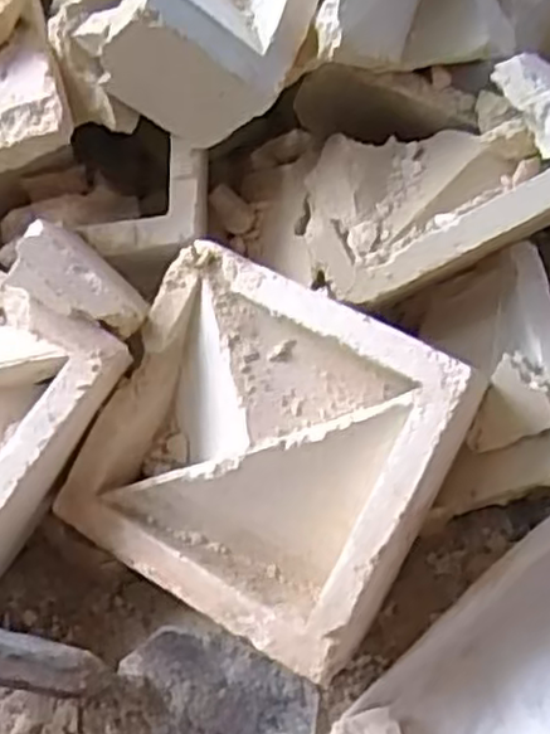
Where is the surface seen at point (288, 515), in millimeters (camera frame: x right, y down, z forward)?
(9, 89, 536)

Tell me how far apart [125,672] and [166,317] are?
0.21 m

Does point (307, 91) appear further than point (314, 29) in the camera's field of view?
Yes

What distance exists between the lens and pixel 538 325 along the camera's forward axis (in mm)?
569

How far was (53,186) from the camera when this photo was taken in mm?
624

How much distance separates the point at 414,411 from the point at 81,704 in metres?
0.27

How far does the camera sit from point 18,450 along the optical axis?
50.3cm

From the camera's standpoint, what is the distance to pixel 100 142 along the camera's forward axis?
0.71 metres

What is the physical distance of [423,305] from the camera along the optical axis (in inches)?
25.31

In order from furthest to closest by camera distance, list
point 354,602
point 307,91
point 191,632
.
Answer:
point 307,91
point 191,632
point 354,602

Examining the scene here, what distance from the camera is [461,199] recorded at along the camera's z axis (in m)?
0.56

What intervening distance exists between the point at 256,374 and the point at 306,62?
199 mm

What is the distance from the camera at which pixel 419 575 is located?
23.39 inches

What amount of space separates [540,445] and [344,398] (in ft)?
0.44

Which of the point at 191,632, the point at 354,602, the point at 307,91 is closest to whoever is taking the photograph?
the point at 354,602

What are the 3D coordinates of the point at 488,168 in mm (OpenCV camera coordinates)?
(137, -128, 554)

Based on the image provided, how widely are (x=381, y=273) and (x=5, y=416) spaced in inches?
9.84

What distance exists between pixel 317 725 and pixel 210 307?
0.868 ft

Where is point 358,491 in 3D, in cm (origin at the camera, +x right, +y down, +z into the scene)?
(4.9, 7.3, 52.2)

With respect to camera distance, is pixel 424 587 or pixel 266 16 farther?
pixel 424 587

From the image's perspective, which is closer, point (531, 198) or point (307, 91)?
point (531, 198)

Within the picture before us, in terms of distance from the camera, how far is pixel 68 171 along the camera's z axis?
624 mm

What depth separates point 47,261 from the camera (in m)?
0.50
